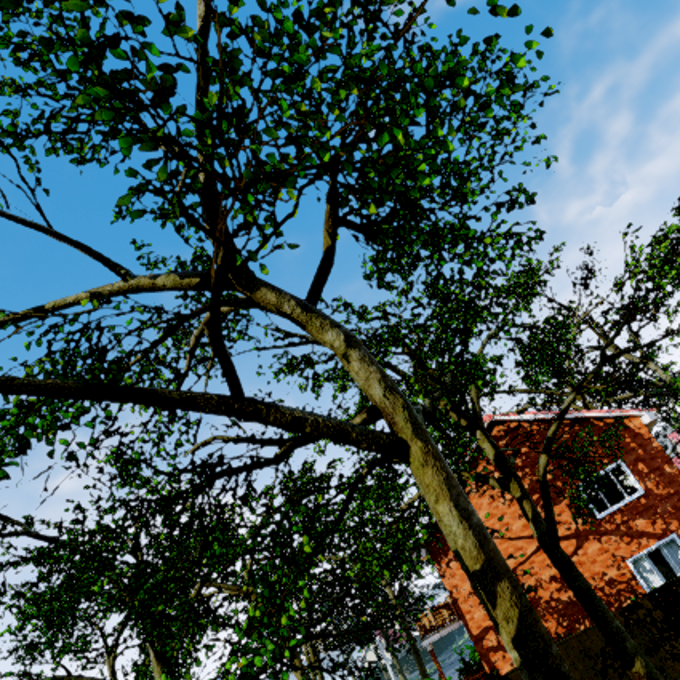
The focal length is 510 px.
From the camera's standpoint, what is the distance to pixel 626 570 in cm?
1746

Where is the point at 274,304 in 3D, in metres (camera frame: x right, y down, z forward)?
(-0.89, -0.51, 7.54)

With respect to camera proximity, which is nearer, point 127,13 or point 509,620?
point 127,13

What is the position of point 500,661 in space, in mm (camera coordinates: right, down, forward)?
(6007, 11891, 18474)

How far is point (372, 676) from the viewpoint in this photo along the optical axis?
1530 cm

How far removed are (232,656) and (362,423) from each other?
391 centimetres

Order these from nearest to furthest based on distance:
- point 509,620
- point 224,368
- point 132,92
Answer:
point 132,92, point 509,620, point 224,368

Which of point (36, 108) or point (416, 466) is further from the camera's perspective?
point (36, 108)

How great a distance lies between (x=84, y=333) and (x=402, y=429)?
5.10 meters

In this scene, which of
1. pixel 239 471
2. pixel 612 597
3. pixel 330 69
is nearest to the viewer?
pixel 330 69

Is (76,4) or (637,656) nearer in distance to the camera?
(76,4)

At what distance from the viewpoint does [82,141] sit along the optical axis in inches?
347

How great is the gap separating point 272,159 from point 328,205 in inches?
151

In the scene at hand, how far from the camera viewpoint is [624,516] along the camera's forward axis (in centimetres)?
1798

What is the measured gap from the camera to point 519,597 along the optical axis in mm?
5245

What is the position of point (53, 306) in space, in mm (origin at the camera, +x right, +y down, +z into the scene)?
(-4937, -597, 9674)

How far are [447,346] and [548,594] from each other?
11.4 meters

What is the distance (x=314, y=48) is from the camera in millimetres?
3800

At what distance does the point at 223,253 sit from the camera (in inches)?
197

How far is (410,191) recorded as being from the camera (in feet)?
14.5

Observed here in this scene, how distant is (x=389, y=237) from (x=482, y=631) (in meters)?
16.7

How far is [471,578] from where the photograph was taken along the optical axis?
218 inches

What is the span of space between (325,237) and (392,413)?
9.85ft
